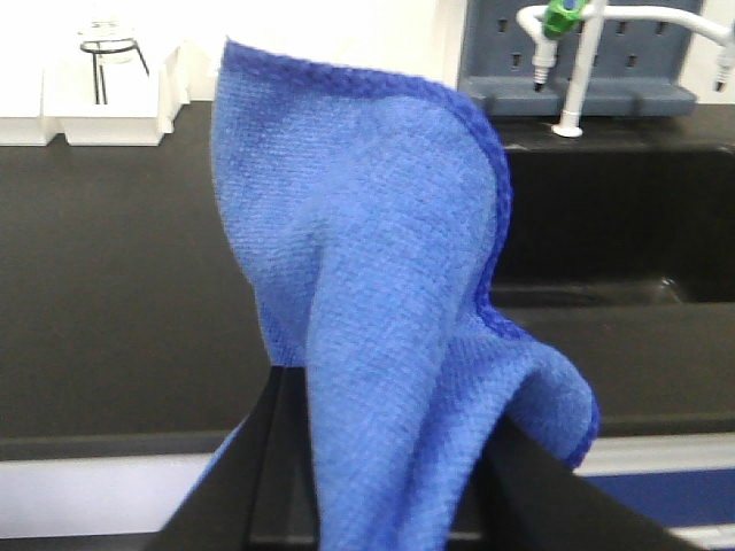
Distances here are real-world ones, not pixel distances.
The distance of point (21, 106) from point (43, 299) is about 15.2 in.
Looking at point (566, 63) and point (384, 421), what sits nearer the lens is point (384, 421).
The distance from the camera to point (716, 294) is 35.5 in.
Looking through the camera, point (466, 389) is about 3.8 in away.
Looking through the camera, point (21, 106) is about 30.9 in away.
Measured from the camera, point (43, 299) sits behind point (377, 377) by 17.7 in.
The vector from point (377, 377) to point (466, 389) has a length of 0.7 in.
